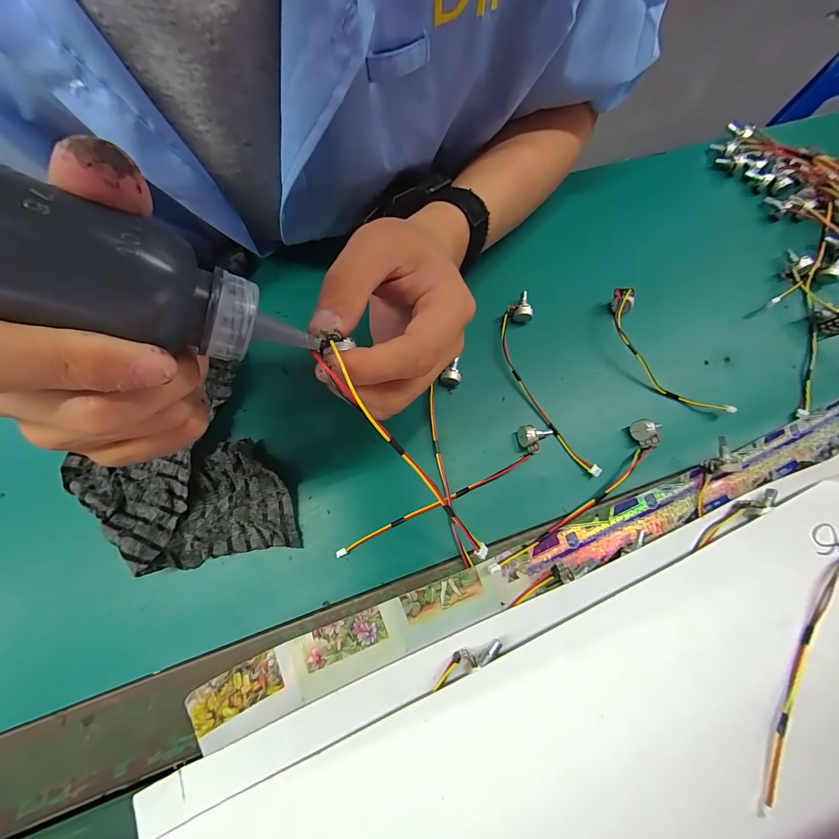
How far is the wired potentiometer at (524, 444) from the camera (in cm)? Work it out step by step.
Opposite edges: (339, 558), (534, 427)
Physical size: about 16.8 cm
Size in pixels = sqrt((534 - 339)^2 + (558 - 427)^2) = 235 px
Focal length: about 360 px
Distance from the camera = focal length * physical size / size in pixels = 360 * 16.8 / 235 = 25.7 cm
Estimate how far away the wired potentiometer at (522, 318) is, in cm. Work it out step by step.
Opposite edges: (519, 295), (595, 477)
Physical size: about 15.7 cm
Size in pixels = sqrt((595 - 519)^2 + (477 - 295)^2) = 197 px
Distance from the camera = focal length * physical size / size in pixels = 360 * 15.7 / 197 = 28.7 cm
